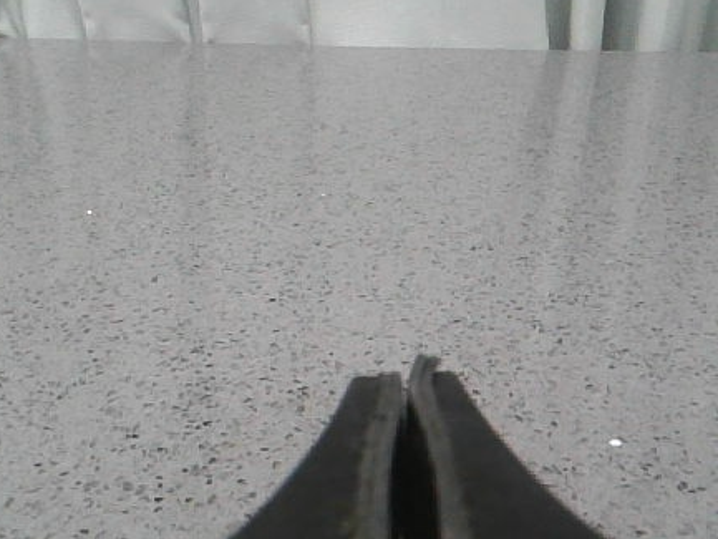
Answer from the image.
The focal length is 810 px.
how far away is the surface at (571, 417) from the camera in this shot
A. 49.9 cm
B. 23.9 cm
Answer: B
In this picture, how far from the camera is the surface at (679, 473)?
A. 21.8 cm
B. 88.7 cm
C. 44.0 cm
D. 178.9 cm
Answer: A
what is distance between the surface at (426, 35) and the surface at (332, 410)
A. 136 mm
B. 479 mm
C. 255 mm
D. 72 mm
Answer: B
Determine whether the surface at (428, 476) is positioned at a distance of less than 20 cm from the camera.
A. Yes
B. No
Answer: A
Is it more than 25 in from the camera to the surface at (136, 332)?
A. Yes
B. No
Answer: B
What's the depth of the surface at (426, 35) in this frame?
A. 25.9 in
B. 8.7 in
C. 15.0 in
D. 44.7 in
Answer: A
